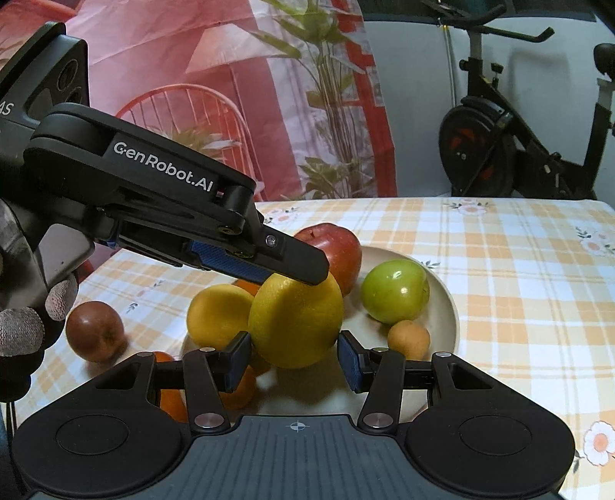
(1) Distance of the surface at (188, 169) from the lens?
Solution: 79 millimeters
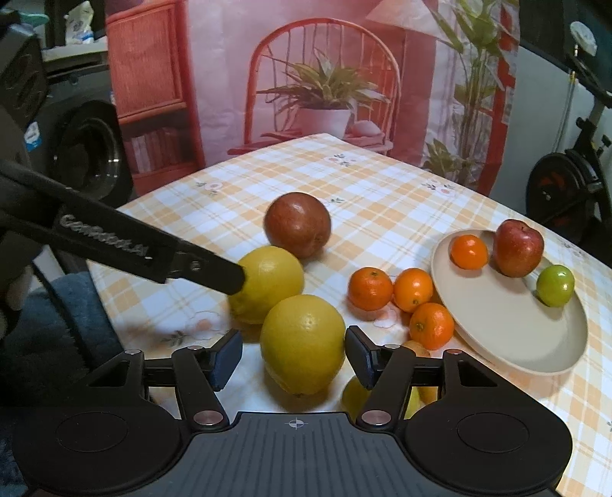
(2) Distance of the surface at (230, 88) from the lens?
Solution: 568 millimeters
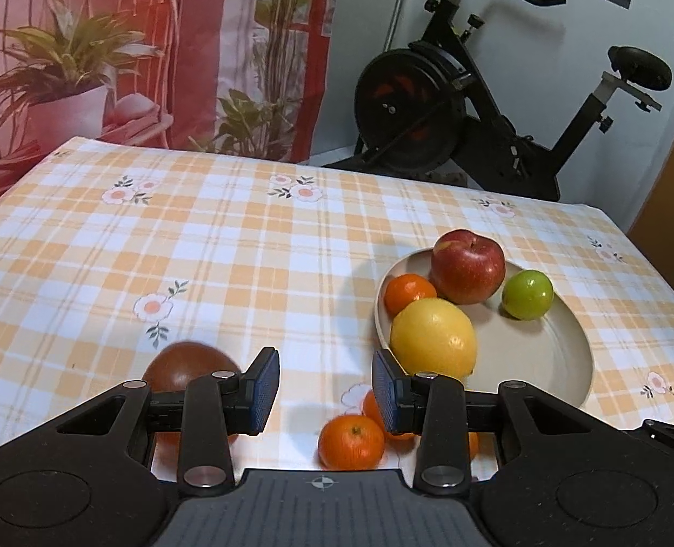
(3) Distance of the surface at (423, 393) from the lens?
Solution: 107 millimeters
